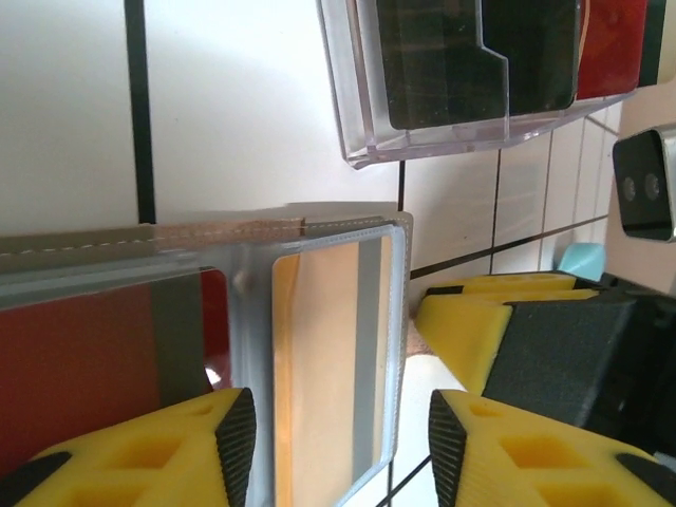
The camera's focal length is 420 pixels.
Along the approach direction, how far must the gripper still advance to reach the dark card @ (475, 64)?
Roughly 5.8 cm
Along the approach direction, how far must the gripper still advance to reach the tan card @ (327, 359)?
Roughly 2.9 cm
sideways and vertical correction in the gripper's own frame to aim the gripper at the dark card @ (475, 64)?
3.7 cm to the right and 6.9 cm up
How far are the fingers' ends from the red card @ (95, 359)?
Roughly 5.1 cm
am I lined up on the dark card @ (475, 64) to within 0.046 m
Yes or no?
No
